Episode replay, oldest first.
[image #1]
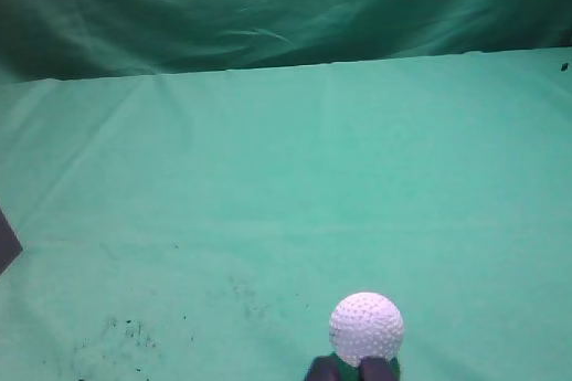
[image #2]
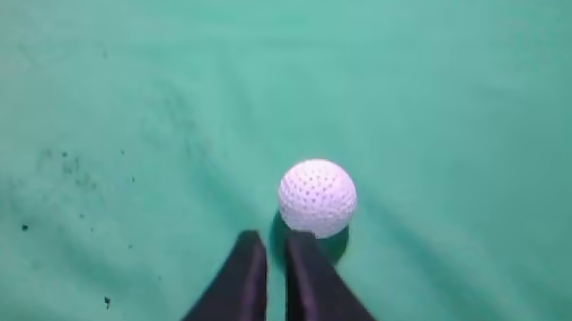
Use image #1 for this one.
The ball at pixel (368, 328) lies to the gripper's right.
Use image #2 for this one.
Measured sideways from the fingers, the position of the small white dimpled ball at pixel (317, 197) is 2.5 cm right.
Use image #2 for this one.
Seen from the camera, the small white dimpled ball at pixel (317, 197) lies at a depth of 26.9 cm.
